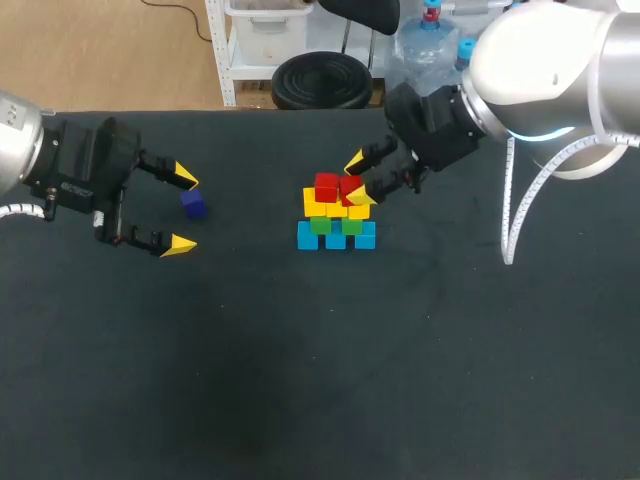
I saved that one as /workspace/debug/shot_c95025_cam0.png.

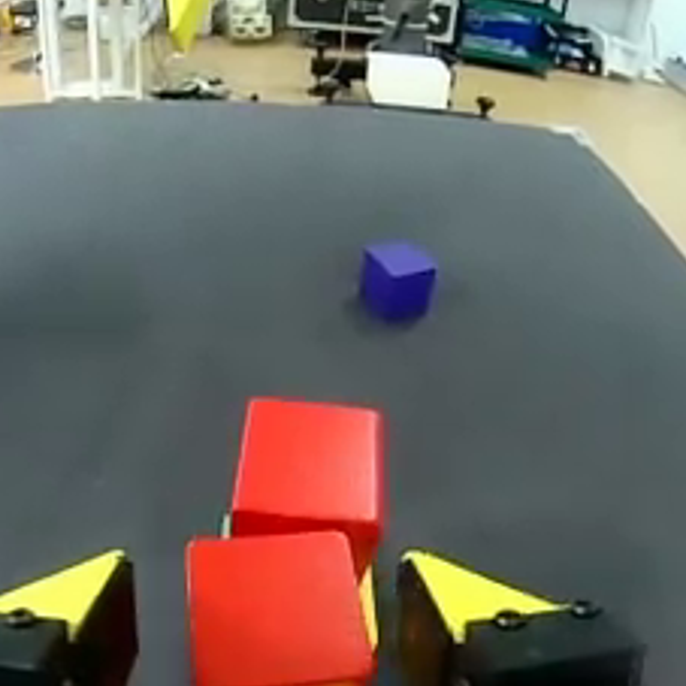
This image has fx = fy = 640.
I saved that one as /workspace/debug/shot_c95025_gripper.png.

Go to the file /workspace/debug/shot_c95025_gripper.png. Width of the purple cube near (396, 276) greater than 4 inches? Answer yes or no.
No
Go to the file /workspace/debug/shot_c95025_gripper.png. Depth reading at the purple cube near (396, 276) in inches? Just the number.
13.3
